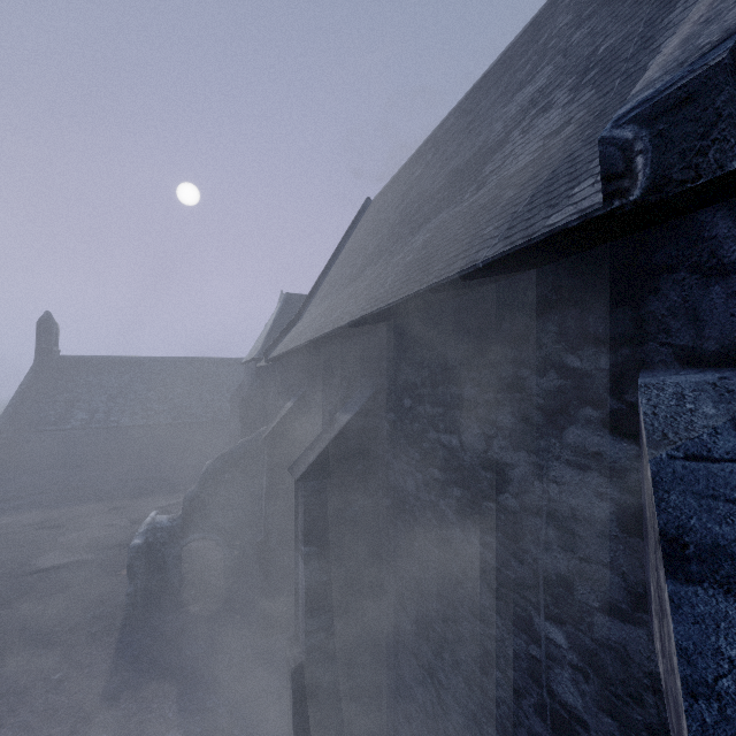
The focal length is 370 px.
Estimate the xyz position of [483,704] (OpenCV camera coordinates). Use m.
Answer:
(1.03, 3.00, 3.29)

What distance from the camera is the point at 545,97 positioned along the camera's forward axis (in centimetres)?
434

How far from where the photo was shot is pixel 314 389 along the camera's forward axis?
8.59 m

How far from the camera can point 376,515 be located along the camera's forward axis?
5.37 metres

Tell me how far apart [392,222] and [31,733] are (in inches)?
466

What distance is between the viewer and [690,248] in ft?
6.15

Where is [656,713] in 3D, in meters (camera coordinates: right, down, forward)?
(1.58, 1.89, 2.02)

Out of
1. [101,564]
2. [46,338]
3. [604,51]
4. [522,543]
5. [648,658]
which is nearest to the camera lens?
[648,658]

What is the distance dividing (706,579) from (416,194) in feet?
25.7

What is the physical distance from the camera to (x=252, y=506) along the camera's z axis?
11992mm

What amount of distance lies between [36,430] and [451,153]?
35651mm

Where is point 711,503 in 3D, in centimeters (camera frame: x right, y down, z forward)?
(118, 47, 127)

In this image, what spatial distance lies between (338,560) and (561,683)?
3.15m

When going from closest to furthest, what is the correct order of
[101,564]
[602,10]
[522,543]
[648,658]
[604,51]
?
[648,658], [522,543], [604,51], [602,10], [101,564]

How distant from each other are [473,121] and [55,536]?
2046cm

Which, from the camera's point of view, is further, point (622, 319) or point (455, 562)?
point (455, 562)

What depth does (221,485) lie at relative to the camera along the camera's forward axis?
1173cm

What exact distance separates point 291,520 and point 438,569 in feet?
19.9

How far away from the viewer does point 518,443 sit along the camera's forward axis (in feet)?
9.58

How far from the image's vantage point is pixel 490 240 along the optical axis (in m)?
2.67

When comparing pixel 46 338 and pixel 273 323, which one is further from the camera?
pixel 46 338

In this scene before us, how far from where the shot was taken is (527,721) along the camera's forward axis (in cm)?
284
